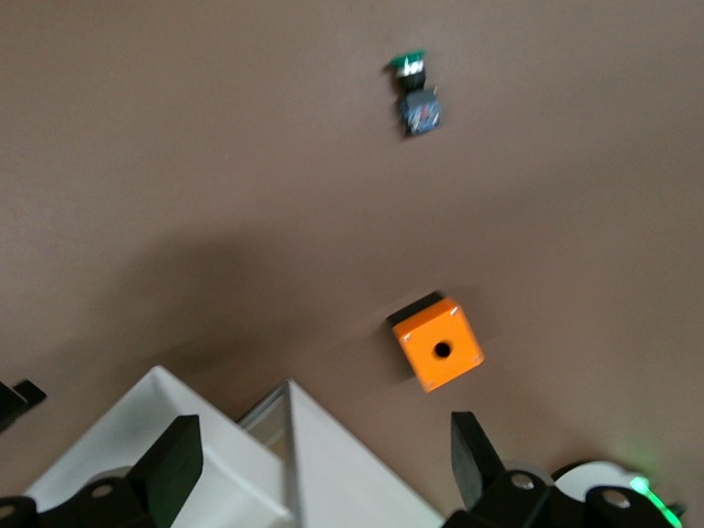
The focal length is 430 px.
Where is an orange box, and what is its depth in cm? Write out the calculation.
Location: (433, 332)
Edge pixels: (417, 302), (457, 376)
Apparent size = √((457 − 417)² + (376 − 302)²) = 84 px
True size ≈ 9.8 cm
Depth = focal length × true size / apparent size = 430 × 9.8 / 84 = 50.2 cm
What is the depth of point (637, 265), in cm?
55.8
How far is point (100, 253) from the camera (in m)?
0.449
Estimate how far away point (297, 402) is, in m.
0.474
